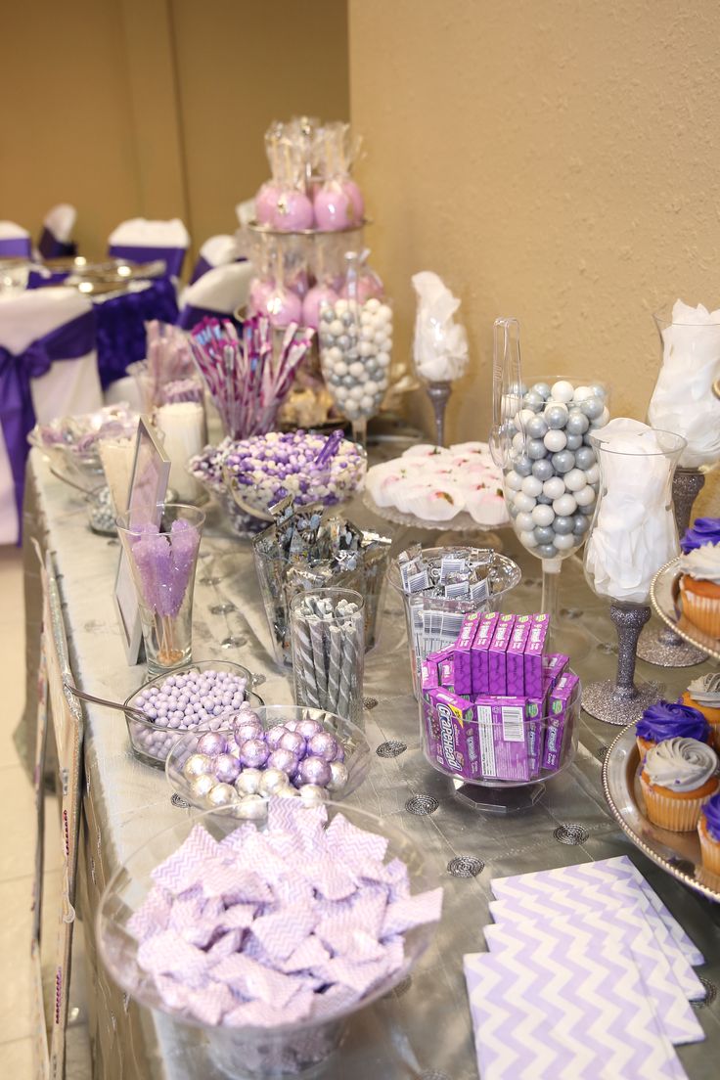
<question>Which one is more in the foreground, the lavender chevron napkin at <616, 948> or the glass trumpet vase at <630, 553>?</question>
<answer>lavender chevron napkin</answer>
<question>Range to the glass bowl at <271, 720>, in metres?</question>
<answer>1.198</answer>
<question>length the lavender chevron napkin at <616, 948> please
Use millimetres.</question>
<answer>157</answer>
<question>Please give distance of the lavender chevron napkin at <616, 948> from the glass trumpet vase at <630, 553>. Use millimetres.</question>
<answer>306</answer>
